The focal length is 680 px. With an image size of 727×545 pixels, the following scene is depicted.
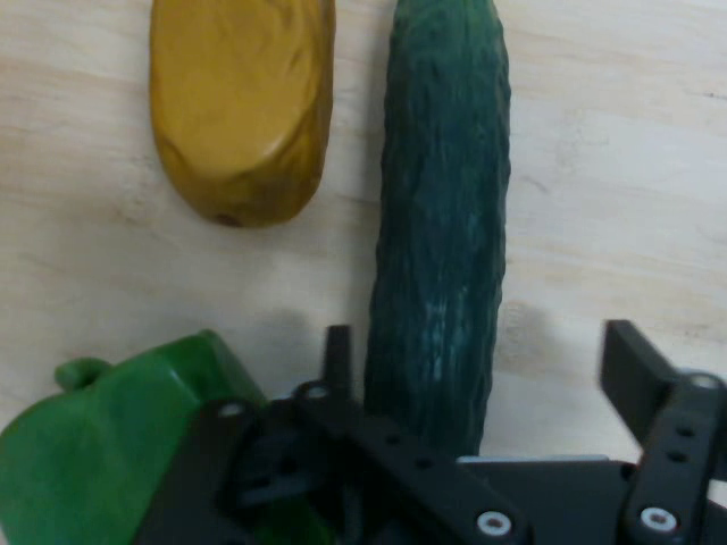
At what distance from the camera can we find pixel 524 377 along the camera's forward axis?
232 mm

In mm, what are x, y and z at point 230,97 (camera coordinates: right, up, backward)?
(-36, 48, -187)

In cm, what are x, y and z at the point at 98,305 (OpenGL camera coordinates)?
(-8.8, -1.1, -22.9)

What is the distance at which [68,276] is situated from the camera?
23.0 centimetres

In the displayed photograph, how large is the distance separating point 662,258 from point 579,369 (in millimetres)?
49

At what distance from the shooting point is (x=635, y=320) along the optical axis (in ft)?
0.777

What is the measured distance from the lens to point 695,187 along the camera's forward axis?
9.64 inches

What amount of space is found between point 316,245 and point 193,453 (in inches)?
4.82

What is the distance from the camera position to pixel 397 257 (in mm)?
204

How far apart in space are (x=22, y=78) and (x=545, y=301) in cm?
19.6

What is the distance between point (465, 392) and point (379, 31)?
0.134m

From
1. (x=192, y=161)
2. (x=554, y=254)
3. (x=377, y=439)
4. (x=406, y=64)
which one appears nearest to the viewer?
(x=377, y=439)

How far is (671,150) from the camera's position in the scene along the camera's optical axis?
24.7cm

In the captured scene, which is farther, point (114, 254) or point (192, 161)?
point (114, 254)

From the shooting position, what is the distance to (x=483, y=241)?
0.656 feet

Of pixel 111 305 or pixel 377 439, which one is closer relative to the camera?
pixel 377 439

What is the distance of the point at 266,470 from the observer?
13.3 cm

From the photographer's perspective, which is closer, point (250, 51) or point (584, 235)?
point (250, 51)

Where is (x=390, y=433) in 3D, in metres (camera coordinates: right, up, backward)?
(0.005, -0.029, -0.121)

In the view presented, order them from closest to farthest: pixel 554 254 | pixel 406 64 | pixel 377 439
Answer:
pixel 377 439 → pixel 406 64 → pixel 554 254

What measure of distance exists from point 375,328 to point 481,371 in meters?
0.033

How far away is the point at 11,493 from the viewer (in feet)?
0.535

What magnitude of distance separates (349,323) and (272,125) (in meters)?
0.076
